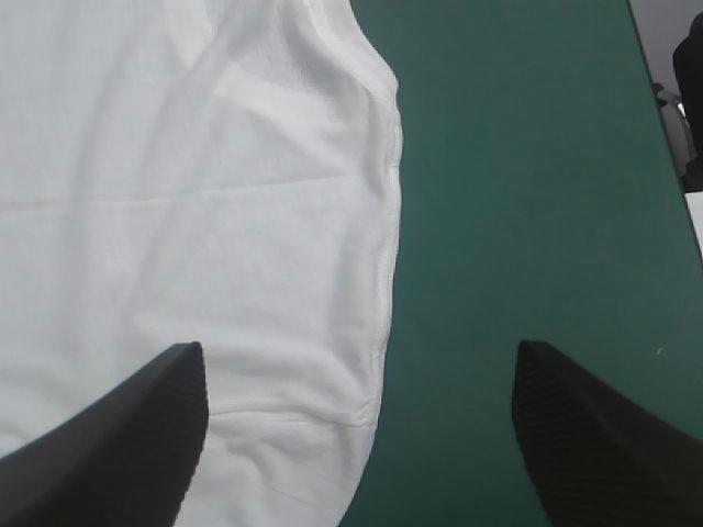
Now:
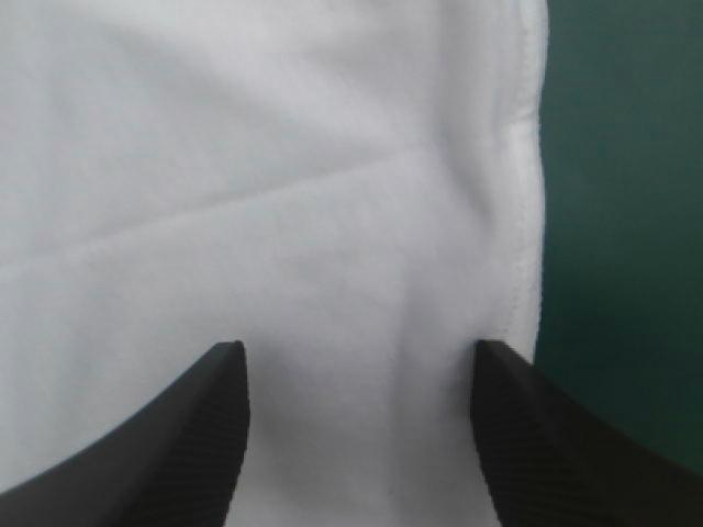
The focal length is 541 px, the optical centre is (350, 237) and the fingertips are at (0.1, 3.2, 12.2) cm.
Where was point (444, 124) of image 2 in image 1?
[366, 163]
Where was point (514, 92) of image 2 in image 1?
[391, 156]
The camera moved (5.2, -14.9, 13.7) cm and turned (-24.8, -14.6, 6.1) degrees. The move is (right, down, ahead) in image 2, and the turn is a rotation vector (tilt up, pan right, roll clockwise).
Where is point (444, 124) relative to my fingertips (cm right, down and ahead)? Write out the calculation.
In image 1: (366, 163)
Lens distortion: small
With the camera's turn undone = (366, 163) rotated by (24.8, 14.6, -6.1) degrees = (502, -130)
Parallax in y = -130 - 124 = -254 px
Pixels from centre = -130 - 237 = -367 px
Depth = (focal length * move down - pixels from centre * move ahead) / parallax = (541 * (-14.9) - (-367) * 13.7) / (-254) = (-8060.9 - (-5027.9)) / (-254) = -3033 / (-254) = 11.9 cm
Right of the camera = (x - centre x) * depth / focal length = (444 - 350) * 11.9 / 541 = 2.1 cm
Down from the camera = (y - centre y) * depth / focal length = (124 - 237) * 11.9 / 541 = -2.5 cm
Offset = (right, down, depth) - fingertips = (2.1, -2.5, 11.9) - (0.1, 3.2, 12.2) = (2.0, -5.7, -0.3) cm
Between the fingers? no
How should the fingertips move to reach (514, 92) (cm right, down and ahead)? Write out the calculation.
In image 1: (391, 156)
Lens distortion: small
With the camera's turn undone = (391, 156) rotated by (24.8, 14.6, -6.1) degrees = (534, -148)
Parallax in y = -148 - 92 = -240 px
Pixels from centre = -148 - 237 = -385 px
Depth = (focal length * move down - pixels from centre * move ahead) / parallax = (541 * (-14.9) - (-385) * 13.7) / (-240) = (-8060.9 - (-5274.5)) / (-240) = -2786.4 / (-240) = 11.6 cm
Right of the camera = (x - centre x) * depth / focal length = (514 - 350) * 11.6 / 541 = 3.5 cm
Down from the camera = (y - centre y) * depth / focal length = (92 - 237) * 11.6 / 541 = -3.1 cm
Offset = (right, down, depth) - fingertips = (3.5, -3.1, 11.6) - (0.1, 3.2, 12.2) = (3.4, -6.3, -0.6) cm
Between the fingers? no
